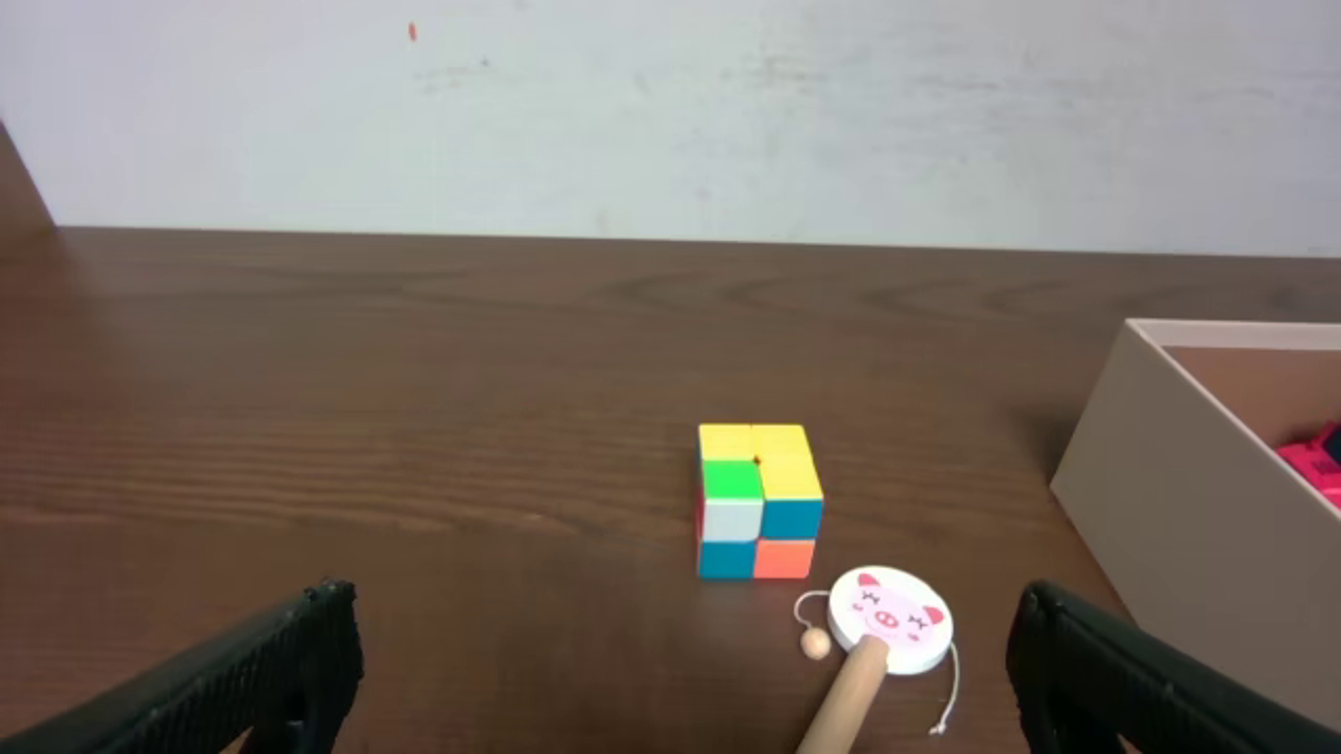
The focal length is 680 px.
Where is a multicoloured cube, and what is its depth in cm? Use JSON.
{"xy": [761, 501], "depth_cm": 27.9}
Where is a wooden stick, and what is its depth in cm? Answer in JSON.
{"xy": [841, 715], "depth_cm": 24.2}
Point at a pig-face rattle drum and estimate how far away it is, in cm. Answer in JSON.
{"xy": [891, 621], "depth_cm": 27.7}
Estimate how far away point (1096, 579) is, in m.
0.31
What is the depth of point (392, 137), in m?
0.57
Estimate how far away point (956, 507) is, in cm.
34.7
